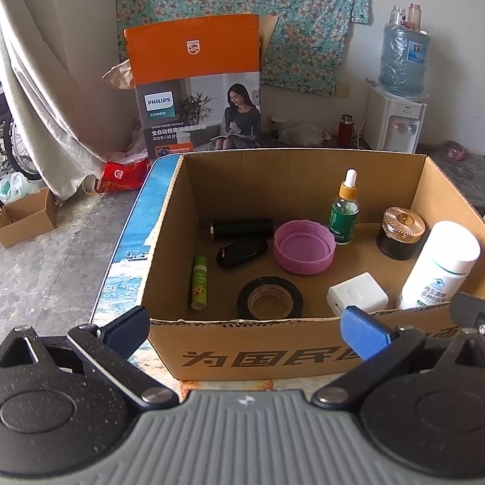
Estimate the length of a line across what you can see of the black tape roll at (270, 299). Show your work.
Actual size ≈ 6.7 cm
Edges: (237, 299), (302, 296)
Size in the image = √((302 − 237)² + (299 − 296)²) = 65 px
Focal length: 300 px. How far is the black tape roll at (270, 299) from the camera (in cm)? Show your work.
Depth = focal length × actual size / size in the image = 300 × 6.7 / 65 = 30.9 cm
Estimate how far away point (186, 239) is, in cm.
31.6
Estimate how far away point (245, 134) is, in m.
1.086
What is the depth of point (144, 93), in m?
0.914
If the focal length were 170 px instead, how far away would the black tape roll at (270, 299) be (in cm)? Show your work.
Depth = focal length × actual size / size in the image = 170 × 6.7 / 65 = 17.5 cm
